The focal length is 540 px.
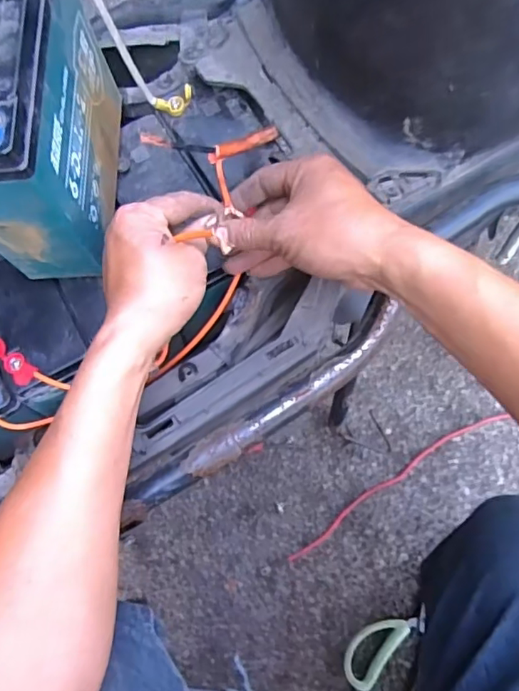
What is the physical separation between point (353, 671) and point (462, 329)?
1.740 feet

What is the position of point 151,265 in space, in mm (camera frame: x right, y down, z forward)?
(-69, -50, 344)

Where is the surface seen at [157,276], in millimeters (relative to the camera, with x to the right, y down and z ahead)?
(-65, -44, 343)

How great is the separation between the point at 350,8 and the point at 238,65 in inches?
6.04

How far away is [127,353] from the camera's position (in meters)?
0.33

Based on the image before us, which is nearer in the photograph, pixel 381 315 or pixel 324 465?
pixel 381 315

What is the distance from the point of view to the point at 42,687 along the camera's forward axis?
243mm

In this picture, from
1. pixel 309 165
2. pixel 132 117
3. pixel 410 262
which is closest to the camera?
pixel 410 262

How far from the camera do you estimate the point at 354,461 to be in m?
0.75

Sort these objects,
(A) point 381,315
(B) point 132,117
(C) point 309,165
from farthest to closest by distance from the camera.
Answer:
(B) point 132,117
(A) point 381,315
(C) point 309,165

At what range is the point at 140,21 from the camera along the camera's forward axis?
546mm

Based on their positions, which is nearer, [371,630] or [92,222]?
[92,222]

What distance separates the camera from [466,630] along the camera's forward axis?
18.25 inches

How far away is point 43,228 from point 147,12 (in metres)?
0.30

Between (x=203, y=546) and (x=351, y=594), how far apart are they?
198mm

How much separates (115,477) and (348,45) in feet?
1.07

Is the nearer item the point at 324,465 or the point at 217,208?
the point at 217,208

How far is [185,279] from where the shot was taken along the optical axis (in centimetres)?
34.8

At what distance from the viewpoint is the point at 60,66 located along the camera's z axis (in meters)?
0.36

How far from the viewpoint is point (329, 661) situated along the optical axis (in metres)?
0.67

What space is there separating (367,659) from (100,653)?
0.49 metres

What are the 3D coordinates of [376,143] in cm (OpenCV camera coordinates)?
(8.8, -15.3, 43.4)

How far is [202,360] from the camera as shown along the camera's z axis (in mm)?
433
